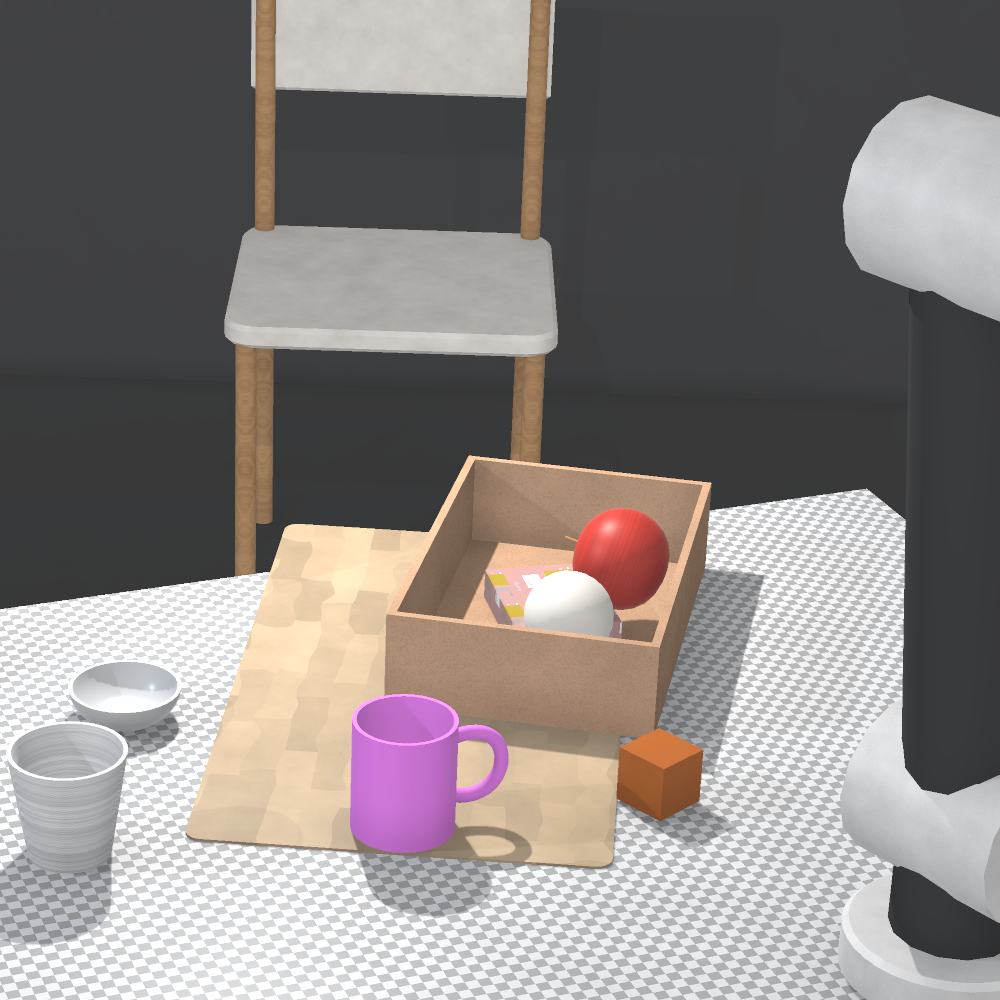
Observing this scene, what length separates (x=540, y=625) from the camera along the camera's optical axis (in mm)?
2112

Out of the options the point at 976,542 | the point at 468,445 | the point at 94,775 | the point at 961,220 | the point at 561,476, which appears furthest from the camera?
the point at 468,445

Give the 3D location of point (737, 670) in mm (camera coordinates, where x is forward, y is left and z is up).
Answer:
(2191, -181, -130)

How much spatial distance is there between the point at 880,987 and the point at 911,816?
11.4 cm

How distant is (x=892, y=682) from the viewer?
218.3cm

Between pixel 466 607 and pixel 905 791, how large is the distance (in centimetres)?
59.0

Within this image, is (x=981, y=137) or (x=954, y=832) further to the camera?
(x=954, y=832)

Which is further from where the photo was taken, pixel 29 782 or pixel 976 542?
pixel 29 782

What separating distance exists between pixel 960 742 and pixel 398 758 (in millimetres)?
391

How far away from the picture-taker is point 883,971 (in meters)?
1.768

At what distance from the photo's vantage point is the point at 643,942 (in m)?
1.842

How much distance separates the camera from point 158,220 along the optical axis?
15.360 feet

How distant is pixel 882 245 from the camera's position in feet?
5.184

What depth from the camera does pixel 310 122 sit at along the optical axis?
461.6 centimetres

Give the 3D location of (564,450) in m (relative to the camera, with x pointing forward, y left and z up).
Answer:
(4.589, -0.103, 0.079)

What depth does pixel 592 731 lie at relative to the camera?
2.090 meters

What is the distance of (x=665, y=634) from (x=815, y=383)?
9.100ft
